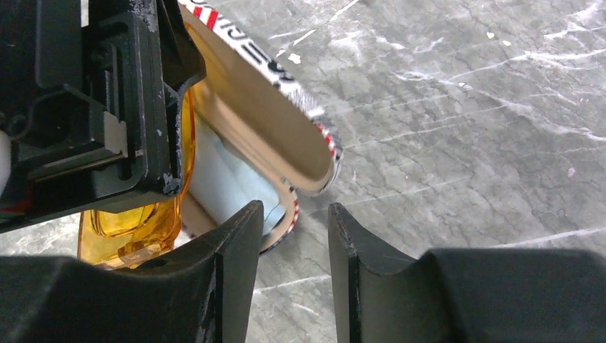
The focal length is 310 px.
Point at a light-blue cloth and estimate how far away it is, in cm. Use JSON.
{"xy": [228, 184], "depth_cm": 19.6}
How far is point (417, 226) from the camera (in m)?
0.184
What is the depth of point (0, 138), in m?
0.060
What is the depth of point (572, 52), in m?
0.182
